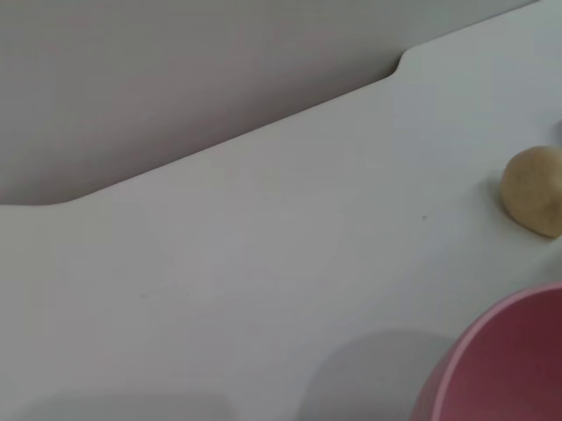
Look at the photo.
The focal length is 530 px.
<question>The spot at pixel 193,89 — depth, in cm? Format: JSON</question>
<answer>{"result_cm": 38.6}</answer>
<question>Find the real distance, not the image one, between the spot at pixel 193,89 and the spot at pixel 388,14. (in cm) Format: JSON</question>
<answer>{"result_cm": 20.2}</answer>
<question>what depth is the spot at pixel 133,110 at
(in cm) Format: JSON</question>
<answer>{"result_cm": 36.5}</answer>
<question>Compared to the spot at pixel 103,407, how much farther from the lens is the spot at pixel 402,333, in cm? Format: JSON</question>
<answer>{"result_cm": 5.2}</answer>
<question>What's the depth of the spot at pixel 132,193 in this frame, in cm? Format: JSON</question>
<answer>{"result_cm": 36.2}</answer>
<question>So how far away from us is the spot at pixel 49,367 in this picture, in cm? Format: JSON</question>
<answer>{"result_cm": 27.5}</answer>
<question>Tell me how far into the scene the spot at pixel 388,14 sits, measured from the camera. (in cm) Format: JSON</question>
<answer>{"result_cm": 47.7}</answer>
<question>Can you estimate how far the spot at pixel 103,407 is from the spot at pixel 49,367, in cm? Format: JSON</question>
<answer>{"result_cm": 3.6}</answer>
